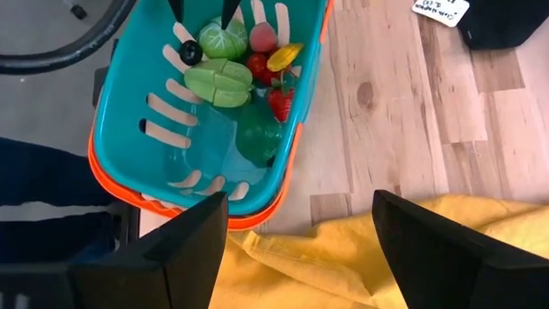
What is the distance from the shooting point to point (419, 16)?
31.6 centimetres

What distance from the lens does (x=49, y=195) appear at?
0.816 meters

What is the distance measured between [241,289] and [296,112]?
0.566 feet

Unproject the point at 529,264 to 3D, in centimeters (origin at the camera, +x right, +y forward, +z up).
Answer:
(4.7, 5.2, -2.0)

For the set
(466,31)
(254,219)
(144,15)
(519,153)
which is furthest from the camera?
(466,31)

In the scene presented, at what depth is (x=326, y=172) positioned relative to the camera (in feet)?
0.962

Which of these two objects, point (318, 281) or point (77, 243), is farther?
point (77, 243)

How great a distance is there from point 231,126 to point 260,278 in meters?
0.158

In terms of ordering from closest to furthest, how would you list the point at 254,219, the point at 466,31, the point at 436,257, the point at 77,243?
the point at 436,257
the point at 254,219
the point at 466,31
the point at 77,243

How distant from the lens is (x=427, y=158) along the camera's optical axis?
282mm

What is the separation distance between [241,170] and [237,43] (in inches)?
5.28

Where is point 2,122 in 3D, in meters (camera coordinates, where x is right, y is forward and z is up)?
(-1.362, 1.431, 0.162)

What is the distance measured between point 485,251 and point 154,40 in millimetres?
292

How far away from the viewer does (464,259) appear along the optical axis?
6.1 cm

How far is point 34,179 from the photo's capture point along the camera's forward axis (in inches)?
29.41

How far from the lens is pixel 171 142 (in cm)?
31.3

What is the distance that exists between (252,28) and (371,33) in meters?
0.133

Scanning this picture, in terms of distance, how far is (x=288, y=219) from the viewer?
0.289 m

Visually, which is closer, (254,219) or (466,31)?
(254,219)

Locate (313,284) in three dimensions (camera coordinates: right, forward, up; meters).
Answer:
(0.033, 0.247, -0.112)

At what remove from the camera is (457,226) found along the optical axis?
7.4cm

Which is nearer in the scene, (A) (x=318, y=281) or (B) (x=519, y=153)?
(A) (x=318, y=281)

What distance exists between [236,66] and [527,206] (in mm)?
298
